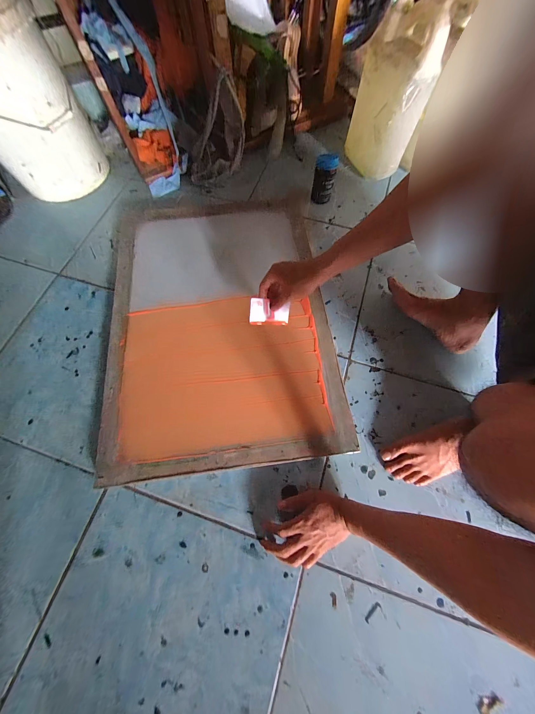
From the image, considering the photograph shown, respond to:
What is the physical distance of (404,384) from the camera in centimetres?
55.4

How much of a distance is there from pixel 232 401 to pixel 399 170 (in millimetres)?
907

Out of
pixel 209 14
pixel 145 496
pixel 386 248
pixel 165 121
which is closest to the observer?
pixel 386 248

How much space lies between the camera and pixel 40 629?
0.405 metres

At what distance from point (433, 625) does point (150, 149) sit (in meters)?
1.247

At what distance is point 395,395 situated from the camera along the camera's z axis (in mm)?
547

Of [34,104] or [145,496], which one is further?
[34,104]

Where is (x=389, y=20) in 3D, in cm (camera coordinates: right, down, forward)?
(27.5, -75.6, 54.5)

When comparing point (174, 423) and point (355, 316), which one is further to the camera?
point (355, 316)

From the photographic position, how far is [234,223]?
68.4 centimetres

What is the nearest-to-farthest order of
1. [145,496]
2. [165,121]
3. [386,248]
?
[386,248], [145,496], [165,121]

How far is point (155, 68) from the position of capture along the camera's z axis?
642 mm

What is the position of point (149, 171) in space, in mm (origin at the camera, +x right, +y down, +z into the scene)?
(-364, -573, 750)

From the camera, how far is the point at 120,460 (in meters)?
0.473

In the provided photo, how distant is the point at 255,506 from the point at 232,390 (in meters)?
0.231

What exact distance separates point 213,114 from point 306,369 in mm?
776

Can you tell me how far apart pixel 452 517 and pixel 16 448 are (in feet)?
2.880

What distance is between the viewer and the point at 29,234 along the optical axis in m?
0.709

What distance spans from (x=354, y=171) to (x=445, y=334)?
60.0cm

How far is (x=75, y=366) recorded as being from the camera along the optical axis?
56.2 centimetres

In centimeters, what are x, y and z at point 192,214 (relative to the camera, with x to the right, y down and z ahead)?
(-22.5, -42.6, 72.3)

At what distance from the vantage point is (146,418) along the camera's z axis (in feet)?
1.644

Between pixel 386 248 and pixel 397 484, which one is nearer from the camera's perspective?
pixel 386 248
